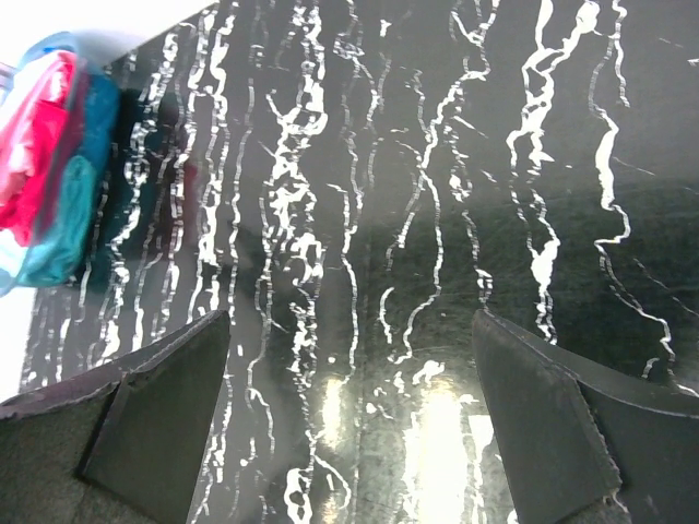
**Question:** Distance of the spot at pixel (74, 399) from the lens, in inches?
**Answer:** Roughly 3.0 inches

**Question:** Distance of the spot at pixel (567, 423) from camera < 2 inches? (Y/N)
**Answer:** N

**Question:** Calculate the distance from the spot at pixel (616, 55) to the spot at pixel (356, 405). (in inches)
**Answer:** Roughly 11.2 inches

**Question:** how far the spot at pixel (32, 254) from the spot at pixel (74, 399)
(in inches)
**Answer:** Roughly 22.4 inches

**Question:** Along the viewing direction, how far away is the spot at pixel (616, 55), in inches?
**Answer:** Roughly 10.1 inches

